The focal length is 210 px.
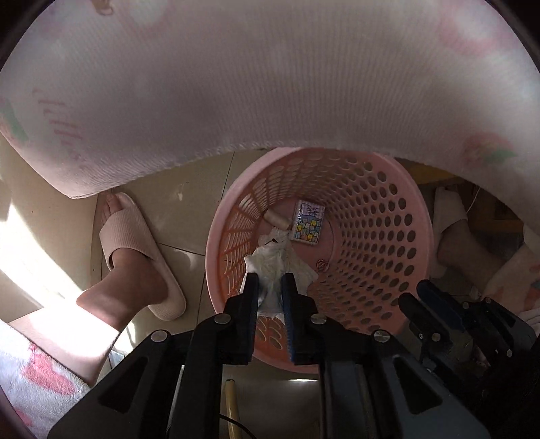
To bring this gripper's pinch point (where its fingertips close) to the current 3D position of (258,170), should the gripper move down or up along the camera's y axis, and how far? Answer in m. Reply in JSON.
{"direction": "up", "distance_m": 0.081}

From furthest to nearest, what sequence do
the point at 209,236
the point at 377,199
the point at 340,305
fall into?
the point at 340,305, the point at 377,199, the point at 209,236

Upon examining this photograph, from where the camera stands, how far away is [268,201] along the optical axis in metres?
0.325

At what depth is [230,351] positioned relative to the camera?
0.065 m

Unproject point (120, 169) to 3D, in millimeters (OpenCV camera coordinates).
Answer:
(-60, -23, 66)

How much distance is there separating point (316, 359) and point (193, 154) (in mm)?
92

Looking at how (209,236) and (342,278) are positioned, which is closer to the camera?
(209,236)

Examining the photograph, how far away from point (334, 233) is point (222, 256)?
0.900ft

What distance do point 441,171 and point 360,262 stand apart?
22.0cm

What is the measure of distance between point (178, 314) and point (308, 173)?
35.5 centimetres

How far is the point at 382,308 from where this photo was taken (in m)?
0.223

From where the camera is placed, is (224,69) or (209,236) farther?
(209,236)

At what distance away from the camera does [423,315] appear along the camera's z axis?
0.345 feet

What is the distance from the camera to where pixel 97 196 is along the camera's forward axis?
29.9 cm

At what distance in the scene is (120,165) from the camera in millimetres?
65

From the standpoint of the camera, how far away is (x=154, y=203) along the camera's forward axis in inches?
14.38

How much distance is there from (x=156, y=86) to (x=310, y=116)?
0.050 meters

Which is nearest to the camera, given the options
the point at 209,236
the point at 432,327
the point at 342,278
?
the point at 432,327

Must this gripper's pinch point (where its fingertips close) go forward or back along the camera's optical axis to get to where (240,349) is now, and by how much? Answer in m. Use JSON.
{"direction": "back", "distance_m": 0.065}

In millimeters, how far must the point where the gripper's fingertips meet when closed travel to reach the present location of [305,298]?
39

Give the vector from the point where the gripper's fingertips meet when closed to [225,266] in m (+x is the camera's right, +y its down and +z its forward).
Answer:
(-0.041, 0.005, 0.062)

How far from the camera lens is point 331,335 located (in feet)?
0.225

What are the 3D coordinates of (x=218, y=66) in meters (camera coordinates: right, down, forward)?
(-0.014, -0.043, 0.043)

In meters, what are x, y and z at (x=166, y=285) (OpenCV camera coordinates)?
(-0.194, 0.115, 0.350)

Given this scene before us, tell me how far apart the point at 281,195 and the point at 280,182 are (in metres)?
0.083

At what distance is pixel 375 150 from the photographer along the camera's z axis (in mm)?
69

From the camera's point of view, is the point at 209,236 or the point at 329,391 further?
the point at 209,236
